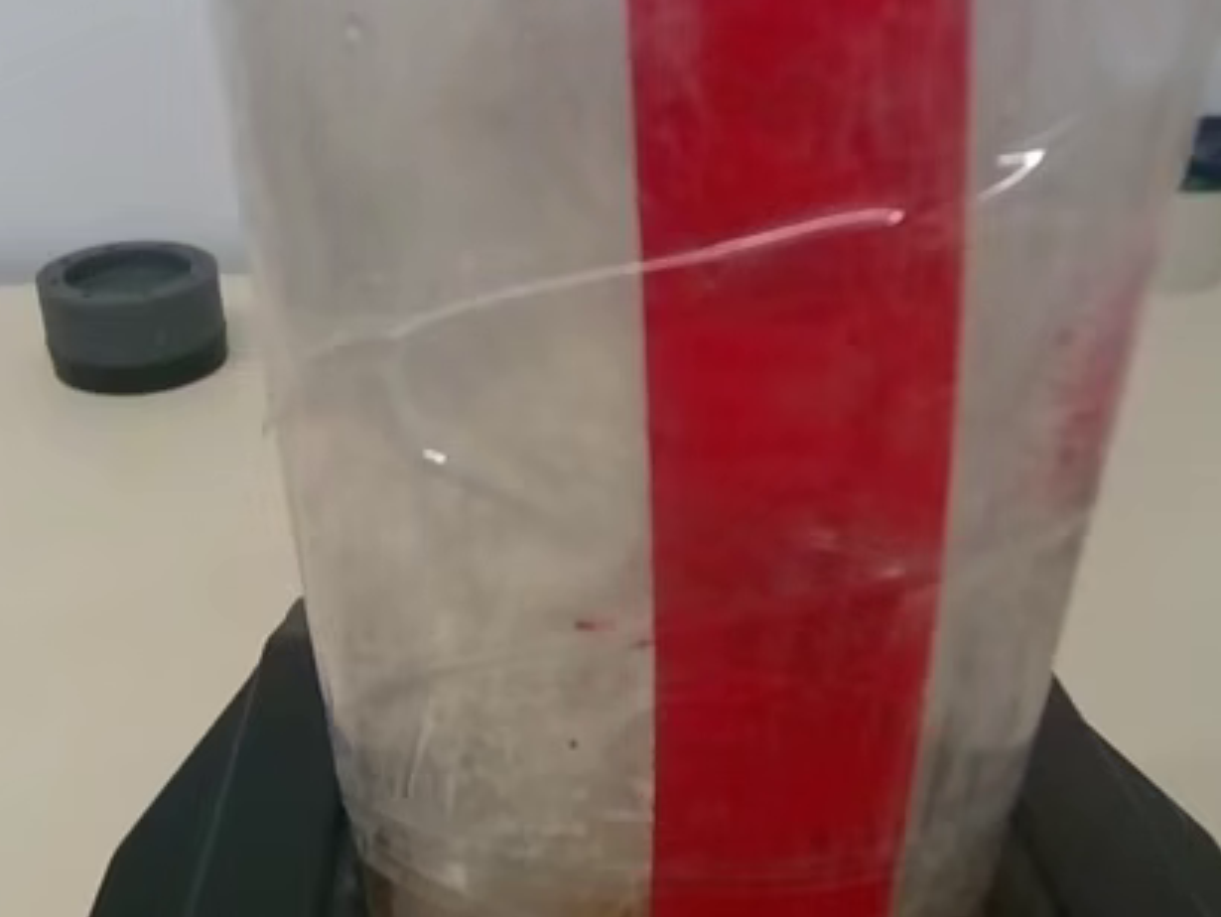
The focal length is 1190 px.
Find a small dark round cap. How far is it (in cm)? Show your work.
Location: (129, 314)
Opposite edges: (45, 330), (222, 306)
Size in the image = sqrt((222 - 45)**2 + (330 - 306)**2) = 179 px
Physical size ~ 6.6 cm
Distance from the camera = focal length * physical size / size in the image = 1190 * 6.6 / 179 = 43.9 cm
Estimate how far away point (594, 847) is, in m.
0.062
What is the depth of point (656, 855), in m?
0.061
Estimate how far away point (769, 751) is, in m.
0.061
